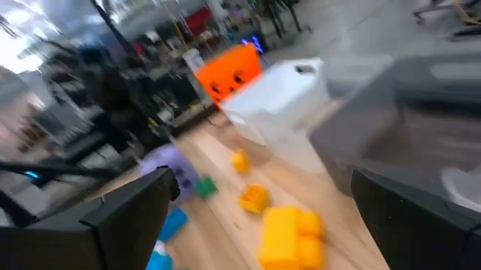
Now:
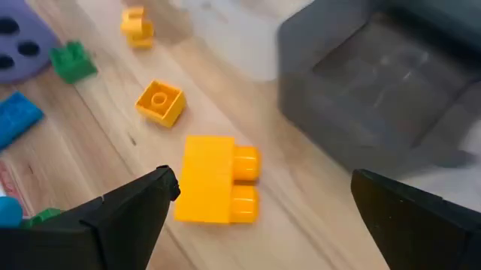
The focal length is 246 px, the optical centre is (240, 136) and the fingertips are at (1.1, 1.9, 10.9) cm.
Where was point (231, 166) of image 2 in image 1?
[295, 224]
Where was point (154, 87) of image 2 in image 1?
[247, 187]
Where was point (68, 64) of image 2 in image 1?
[202, 187]
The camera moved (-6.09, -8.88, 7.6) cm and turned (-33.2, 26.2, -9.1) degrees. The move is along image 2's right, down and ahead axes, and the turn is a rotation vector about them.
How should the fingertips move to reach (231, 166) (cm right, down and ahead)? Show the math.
In image 1: (295, 224)
Lens distortion: small
Without the rotation = (295, 224) rotated by (33.2, -26.2, 9.1) degrees = (175, 73)
Parallax in y = 73 - 166 = -93 px
Pixels from centre = 73 - 136 = -63 px
Depth = (focal length * move down - pixels from centre * move ahead) / parallax = (246 * (-8.88) - (-63) * 7.6) / (-93) = (-2184.48 - (-478.8)) / (-93) = -1705.68 / (-93) = 18.3 cm
Right of the camera = (x - centre x) * depth / focal length = (231 - 240) * 18.3 / 246 = -0.7 cm
Down from the camera = (y - centre y) * depth / focal length = (166 - 136) * 18.3 / 246 = 2.2 cm
Offset = (right, down, depth) - fingertips = (-0.7, 2.2, 18.3) - (1.1, 1.9, 10.9) = (-1.8, 0.3, 7.4) cm
Between the fingers? no
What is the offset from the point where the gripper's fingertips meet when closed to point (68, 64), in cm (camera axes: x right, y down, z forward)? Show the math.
In image 1: (202, 187)
Lens distortion: small
Without the rotation = (202, 187) rotated by (33.2, -26.2, 9.1) degrees = (60, 11)
Parallax in y = 11 - 64 = -53 px
Pixels from centre = 11 - 136 = -125 px
Depth = (focal length * move down - pixels from centre * move ahead) / parallax = (246 * (-8.88) - (-125) * 7.6) / (-53) = (-2184.48 - (-950)) / (-53) = -1234.48 / (-53) = 23.3 cm
Right of the camera ≈ -16.6 cm
Down from the camera ≈ -6.9 cm
Offset = (right, down, depth) - fingertips = (-16.6, -6.9, 23.3) - (1.1, 1.9, 10.9) = (-17.7, -8.8, 12.4) cm
Between the fingers? no
